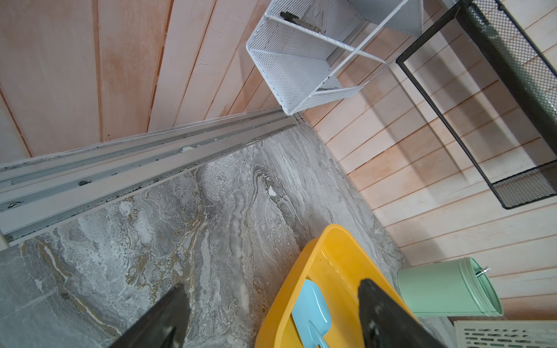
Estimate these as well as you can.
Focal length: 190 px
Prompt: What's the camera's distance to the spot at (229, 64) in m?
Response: about 0.338 m

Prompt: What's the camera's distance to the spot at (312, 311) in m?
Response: about 0.275 m

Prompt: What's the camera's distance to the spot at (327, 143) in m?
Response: about 0.639 m

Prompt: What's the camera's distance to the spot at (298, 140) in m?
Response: about 0.531 m

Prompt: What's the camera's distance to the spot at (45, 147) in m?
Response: about 0.240 m

